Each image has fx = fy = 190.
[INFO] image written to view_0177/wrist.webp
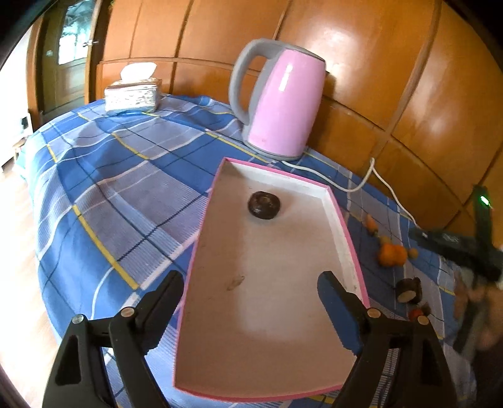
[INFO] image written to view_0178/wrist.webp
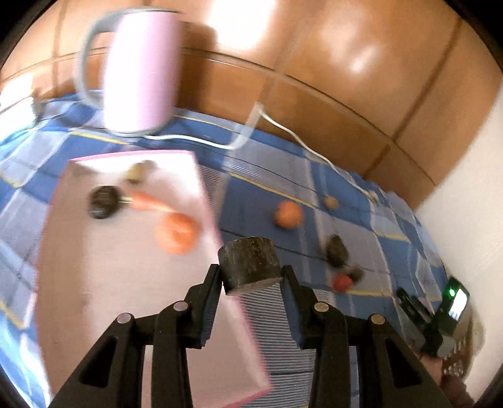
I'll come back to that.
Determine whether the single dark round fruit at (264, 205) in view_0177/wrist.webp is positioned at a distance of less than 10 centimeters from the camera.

No.

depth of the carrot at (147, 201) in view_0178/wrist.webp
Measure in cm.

19.7 centimeters.

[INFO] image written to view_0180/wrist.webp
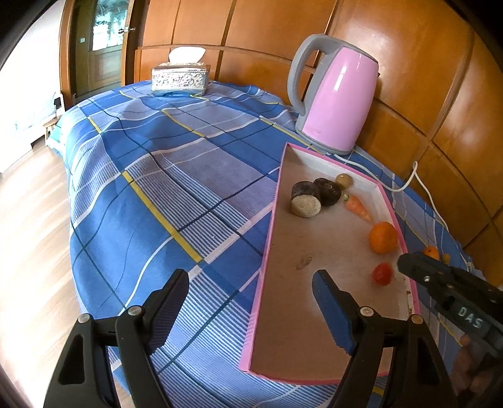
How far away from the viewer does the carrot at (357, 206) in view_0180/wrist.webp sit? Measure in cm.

Maybe 24.4 centimeters.

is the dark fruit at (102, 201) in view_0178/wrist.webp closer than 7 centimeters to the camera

No.

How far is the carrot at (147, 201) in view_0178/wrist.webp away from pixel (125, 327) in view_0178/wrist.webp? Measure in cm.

16.9 centimeters

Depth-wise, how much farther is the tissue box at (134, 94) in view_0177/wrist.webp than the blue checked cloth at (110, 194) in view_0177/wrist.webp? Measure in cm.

Depth difference is 17.5 centimeters.

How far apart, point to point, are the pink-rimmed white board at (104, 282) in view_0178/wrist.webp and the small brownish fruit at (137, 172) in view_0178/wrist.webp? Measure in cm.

It's about 14.3 centimeters.

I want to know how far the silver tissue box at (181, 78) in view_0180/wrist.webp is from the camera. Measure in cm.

42.0 centimeters or so.

